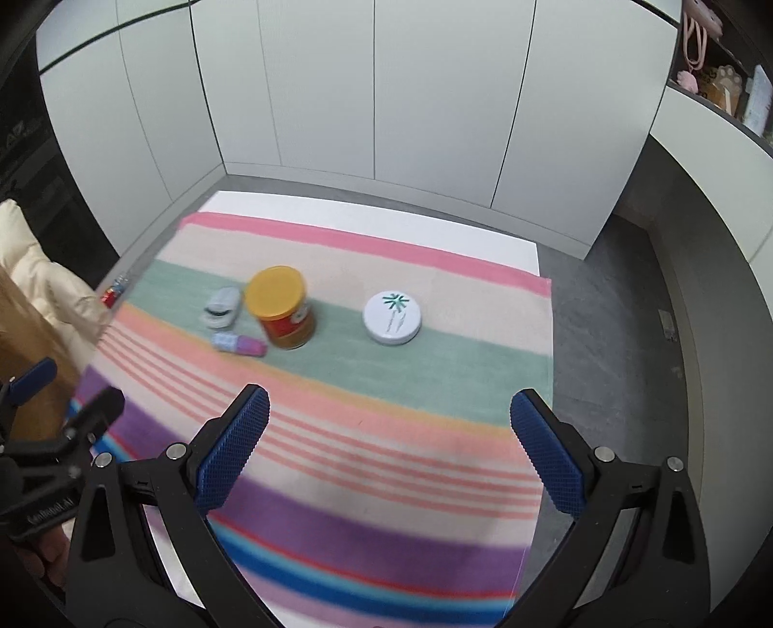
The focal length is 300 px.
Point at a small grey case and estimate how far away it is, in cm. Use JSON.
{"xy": [221, 306], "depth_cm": 29.0}
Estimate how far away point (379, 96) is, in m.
0.831
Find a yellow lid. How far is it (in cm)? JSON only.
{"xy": [283, 306], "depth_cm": 23.9}
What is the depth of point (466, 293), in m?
0.325
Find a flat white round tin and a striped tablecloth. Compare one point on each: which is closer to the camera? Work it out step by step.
Flat white round tin: pixel (391, 317), depth ≈ 28.8 cm
Striped tablecloth: pixel (386, 463), depth ≈ 22.2 cm
Depths: 22.2 < 28.8
Answer: striped tablecloth
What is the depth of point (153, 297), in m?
0.314
